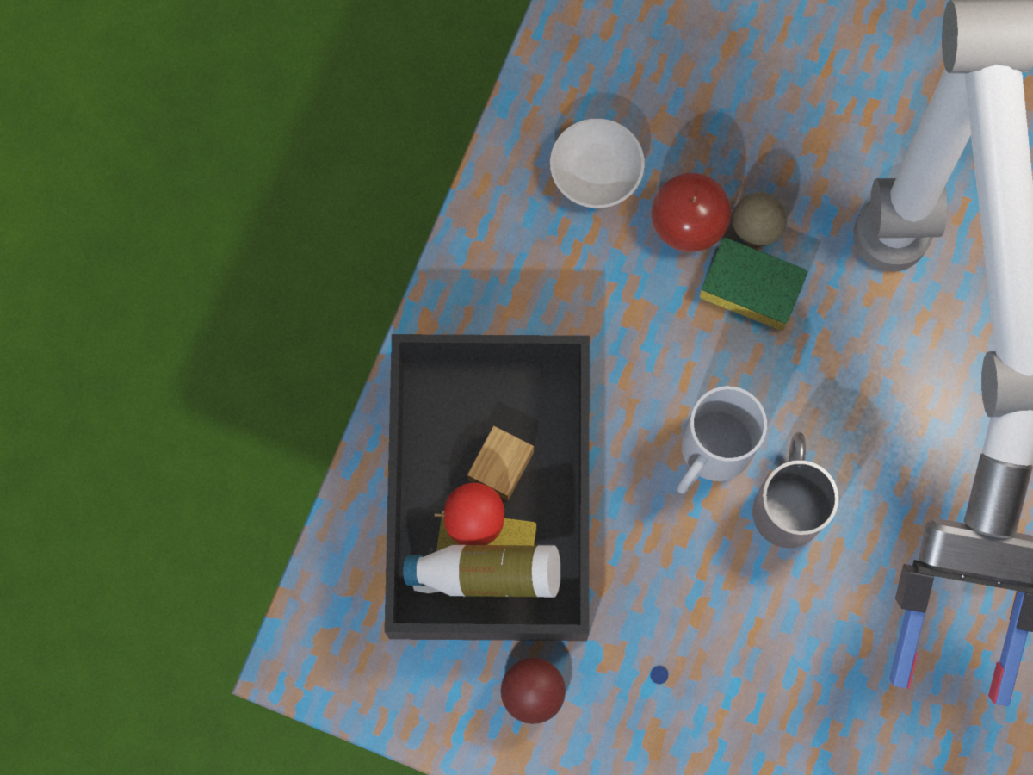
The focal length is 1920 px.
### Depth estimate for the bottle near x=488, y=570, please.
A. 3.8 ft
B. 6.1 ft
B. 6.1 ft

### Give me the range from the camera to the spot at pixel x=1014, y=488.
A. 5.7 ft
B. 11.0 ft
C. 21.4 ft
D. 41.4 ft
A. 5.7 ft

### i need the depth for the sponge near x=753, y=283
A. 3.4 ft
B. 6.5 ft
B. 6.5 ft

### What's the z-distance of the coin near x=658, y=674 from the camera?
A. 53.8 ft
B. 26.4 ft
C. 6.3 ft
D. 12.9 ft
C. 6.3 ft

